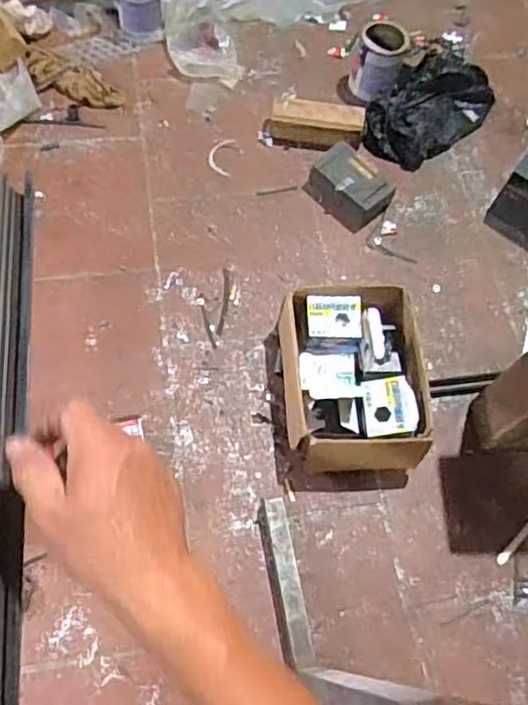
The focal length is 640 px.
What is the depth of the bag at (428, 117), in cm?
169.7
